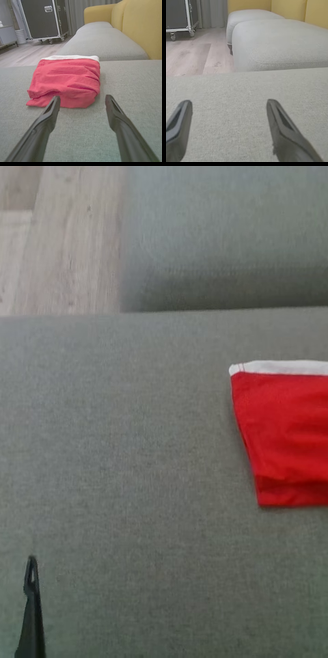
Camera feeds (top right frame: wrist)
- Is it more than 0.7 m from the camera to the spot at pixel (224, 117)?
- No.
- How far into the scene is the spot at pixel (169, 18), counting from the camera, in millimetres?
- About 2480 mm.
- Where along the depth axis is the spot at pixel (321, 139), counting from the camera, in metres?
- That's 0.248 m.
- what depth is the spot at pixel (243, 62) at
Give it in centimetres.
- 84.1 cm.
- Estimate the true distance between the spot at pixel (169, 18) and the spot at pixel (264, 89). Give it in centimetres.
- approx 251.4 cm
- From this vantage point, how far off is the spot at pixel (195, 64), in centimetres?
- About 167.6 cm.
